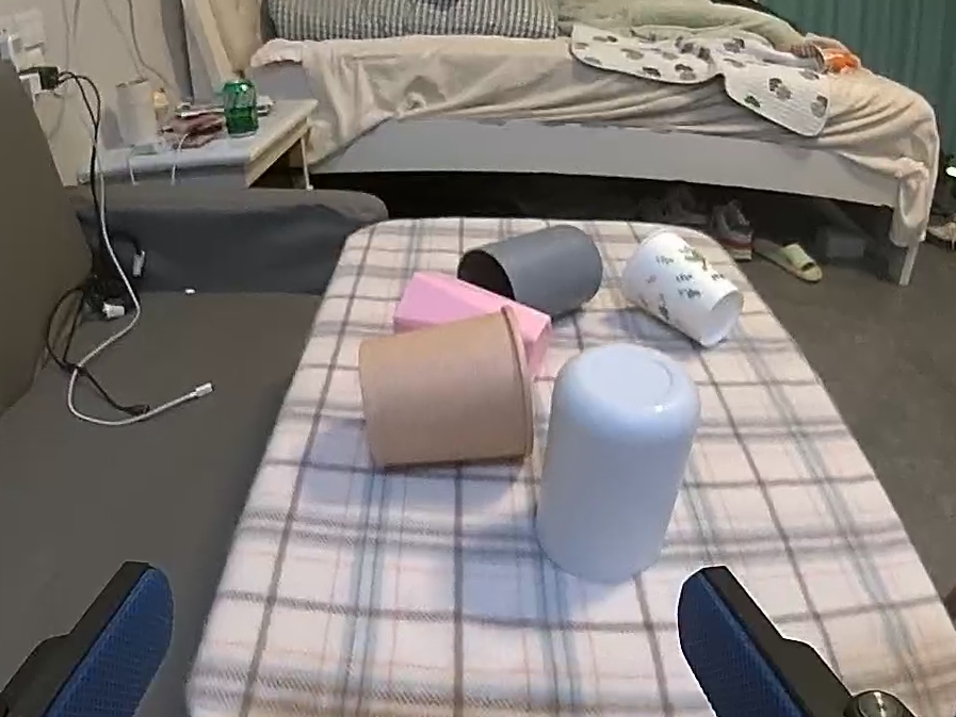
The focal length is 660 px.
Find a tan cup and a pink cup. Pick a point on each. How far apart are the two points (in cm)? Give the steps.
Tan cup: at (444, 392), depth ≈ 34.7 cm
Pink cup: at (433, 296), depth ≈ 44.2 cm
Offset in the image plane ≈ 6.4 cm
Depth offset = 44.2 - 34.7 = 9.5 cm
Distance = √(offset in the image plane² + depth offset²) = √(6.4² + 9.5²) = 11.5 cm
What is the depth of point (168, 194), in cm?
101.7
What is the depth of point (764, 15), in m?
1.683
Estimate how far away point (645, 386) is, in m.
0.279
